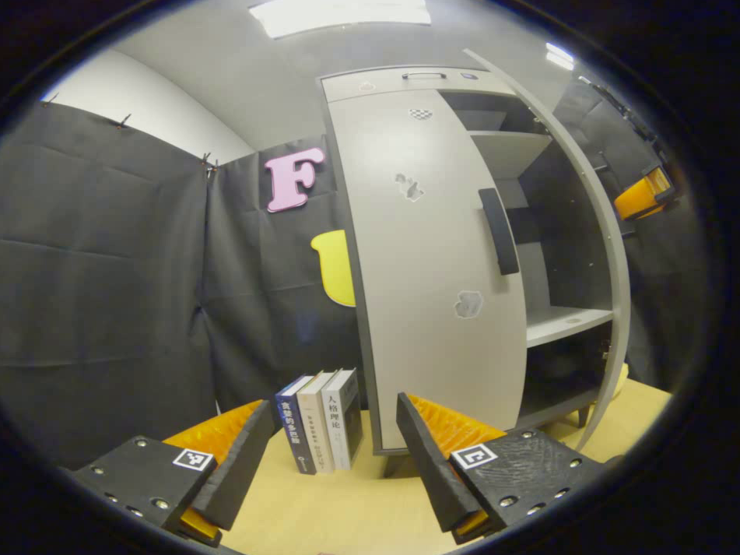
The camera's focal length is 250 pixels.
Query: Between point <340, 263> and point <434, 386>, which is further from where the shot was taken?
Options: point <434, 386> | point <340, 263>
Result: point <340, 263>
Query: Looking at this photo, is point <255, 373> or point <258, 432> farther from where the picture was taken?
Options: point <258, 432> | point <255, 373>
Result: point <255, 373>
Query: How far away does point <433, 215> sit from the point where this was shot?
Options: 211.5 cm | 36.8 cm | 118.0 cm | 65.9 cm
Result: 36.8 cm
